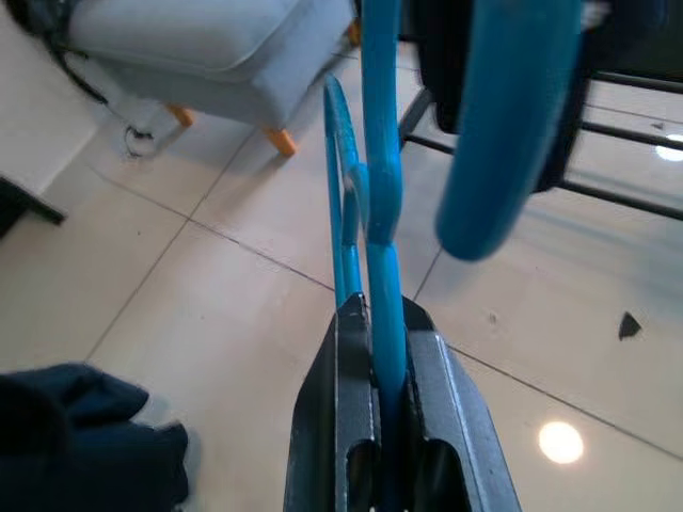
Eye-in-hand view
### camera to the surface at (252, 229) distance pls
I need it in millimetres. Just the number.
929

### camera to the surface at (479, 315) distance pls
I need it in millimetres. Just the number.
741

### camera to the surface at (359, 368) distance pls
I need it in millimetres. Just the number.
72

